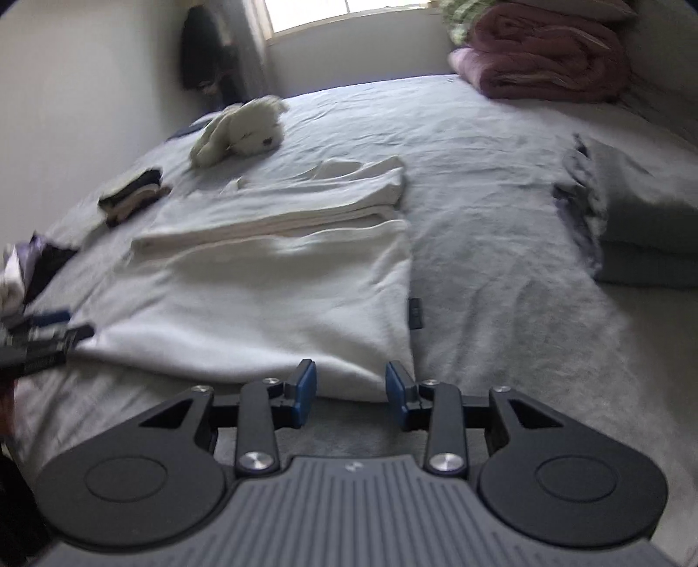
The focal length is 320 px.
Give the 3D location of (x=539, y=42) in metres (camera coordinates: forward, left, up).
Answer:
(0.577, -0.514, 0.675)

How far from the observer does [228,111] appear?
26.71 inches

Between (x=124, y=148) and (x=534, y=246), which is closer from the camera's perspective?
(x=534, y=246)

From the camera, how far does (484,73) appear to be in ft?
2.225

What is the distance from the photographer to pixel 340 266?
9.48 inches

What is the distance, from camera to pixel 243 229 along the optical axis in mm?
321

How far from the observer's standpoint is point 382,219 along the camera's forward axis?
0.944ft

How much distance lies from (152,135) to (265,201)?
2232mm

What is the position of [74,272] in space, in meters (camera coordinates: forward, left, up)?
(0.401, 0.471, 0.028)

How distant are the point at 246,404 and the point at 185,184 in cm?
63.4

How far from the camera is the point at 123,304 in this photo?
0.907 ft

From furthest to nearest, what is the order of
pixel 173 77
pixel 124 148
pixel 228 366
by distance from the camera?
1. pixel 173 77
2. pixel 124 148
3. pixel 228 366

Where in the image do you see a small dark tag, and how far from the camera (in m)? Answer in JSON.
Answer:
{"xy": [415, 312], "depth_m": 0.199}

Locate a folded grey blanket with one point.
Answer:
(637, 214)

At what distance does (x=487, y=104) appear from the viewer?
63.1 cm

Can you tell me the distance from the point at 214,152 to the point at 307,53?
2103 mm

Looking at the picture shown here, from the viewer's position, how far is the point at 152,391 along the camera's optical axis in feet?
0.635

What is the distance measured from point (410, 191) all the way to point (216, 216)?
0.760ft

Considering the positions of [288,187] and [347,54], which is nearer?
[288,187]
